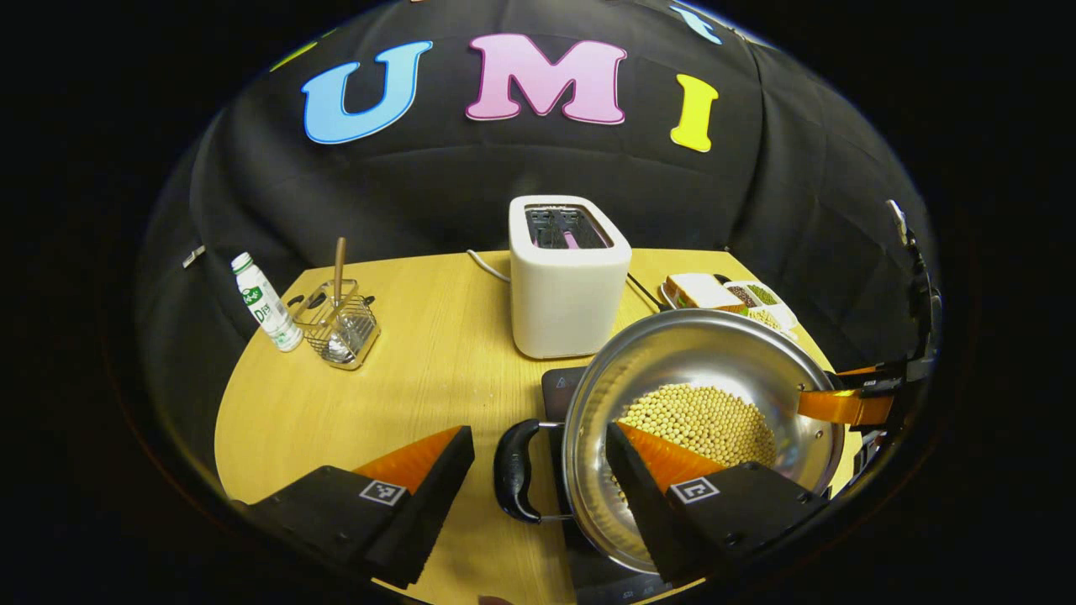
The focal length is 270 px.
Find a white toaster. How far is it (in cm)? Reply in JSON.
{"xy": [573, 284], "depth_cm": 25.9}
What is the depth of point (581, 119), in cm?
47.4
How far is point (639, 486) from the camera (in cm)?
8.5
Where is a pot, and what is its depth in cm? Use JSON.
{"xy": [704, 347], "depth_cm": 23.2}
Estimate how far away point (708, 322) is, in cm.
22.1
